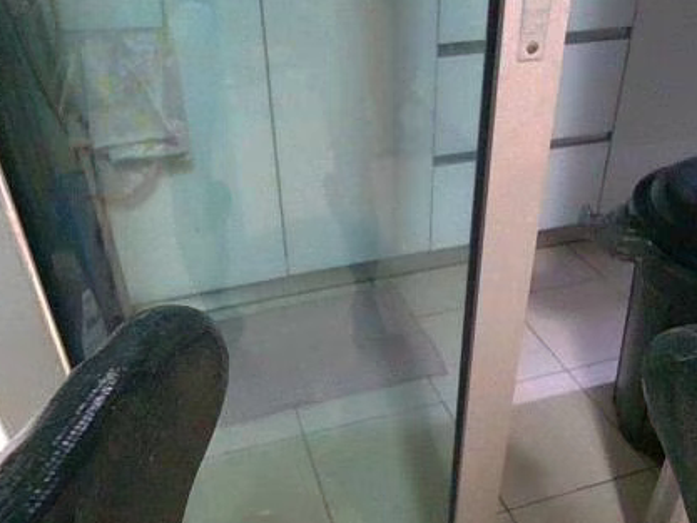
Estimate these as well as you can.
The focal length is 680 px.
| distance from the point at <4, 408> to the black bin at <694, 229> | 34.5 inches |
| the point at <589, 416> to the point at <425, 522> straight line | 19.9 inches |
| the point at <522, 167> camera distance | 22.7 inches |
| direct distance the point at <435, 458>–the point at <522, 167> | 15.5 inches |
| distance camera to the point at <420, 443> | 31.4 inches |
